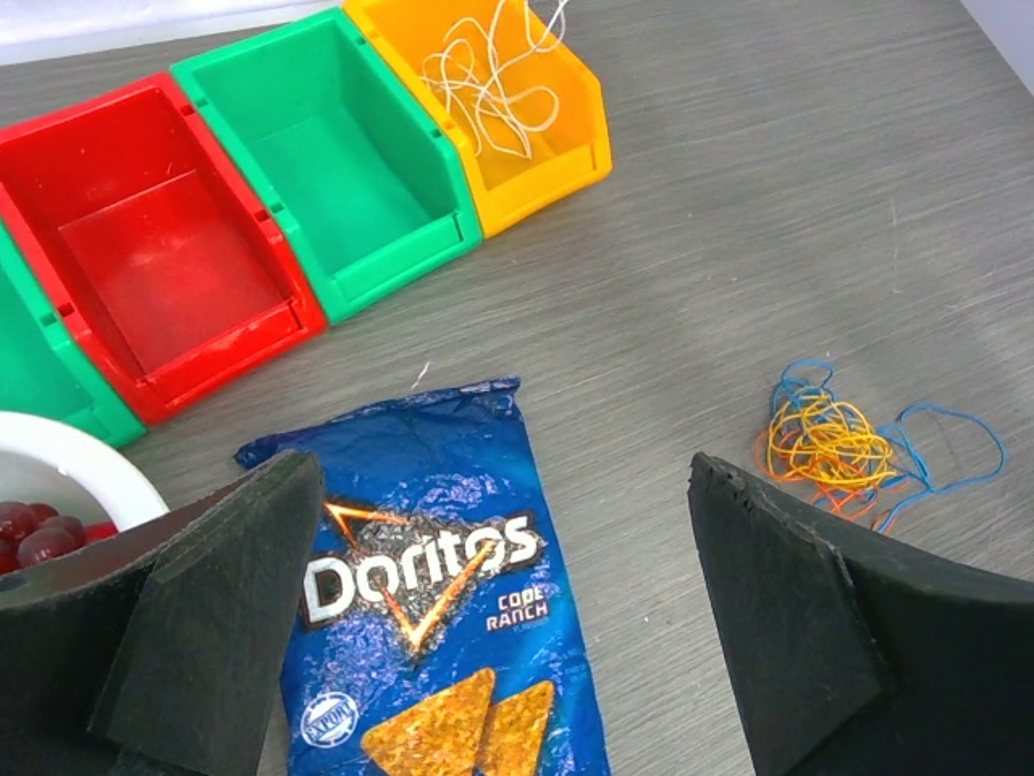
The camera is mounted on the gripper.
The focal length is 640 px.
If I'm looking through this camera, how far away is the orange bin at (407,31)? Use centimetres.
47.2 centimetres.
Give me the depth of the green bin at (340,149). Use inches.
18.6 inches.
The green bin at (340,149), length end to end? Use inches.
7.3 inches.
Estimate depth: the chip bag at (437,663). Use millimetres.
345 millimetres.
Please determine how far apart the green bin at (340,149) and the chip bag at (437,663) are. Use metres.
0.365 metres.
